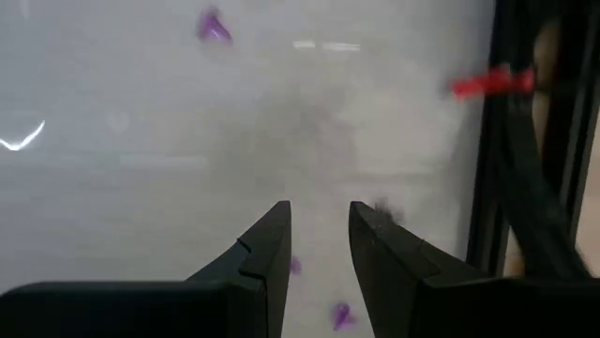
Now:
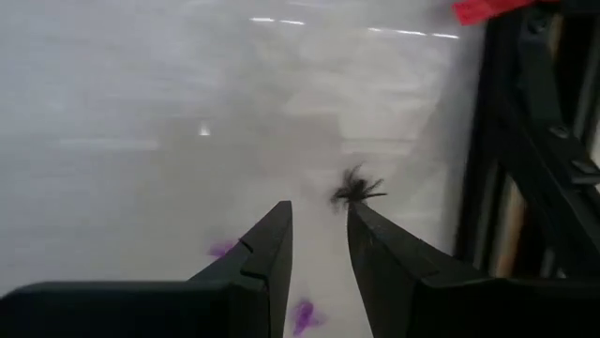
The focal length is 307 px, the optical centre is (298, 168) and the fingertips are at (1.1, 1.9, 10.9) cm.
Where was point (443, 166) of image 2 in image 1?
[453, 200]
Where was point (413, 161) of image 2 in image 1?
[428, 194]
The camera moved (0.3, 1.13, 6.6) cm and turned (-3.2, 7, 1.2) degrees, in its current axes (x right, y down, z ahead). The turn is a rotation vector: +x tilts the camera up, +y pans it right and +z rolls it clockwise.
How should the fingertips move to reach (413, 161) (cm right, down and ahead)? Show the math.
In image 1: (428, 194)
Lens distortion: small
Without the rotation = (428, 194) rotated by (3.2, -7, -1.2) degrees = (386, 174)
Disparity in x = 386 - 413 = -27 px
Pixels from centre = 386 - 298 = 88 px
Depth = (focal length · move right - pixels from centre · move ahead) / disparity = (307 · 0.3 - 88 · 6.6) / (-27) = (92.1 - 580.8) / (-27) = -488.7 / (-27) = 18.1 cm
Right of the camera = (x - centre x) · depth / focal length = (413 - 298) · 18.1 / 307 = 6.8 cm
Down from the camera = (y - centre y) · depth / focal length = (161 - 168) · 18.1 / 307 = -0.4 cm
Offset = (right, down, depth) - fingertips = (6.8, -0.4, 18.1) - (1.1, 1.9, 10.9) = (5.7, -2.3, 7.2) cm
If I closed now, would that point be between the fingertips? no
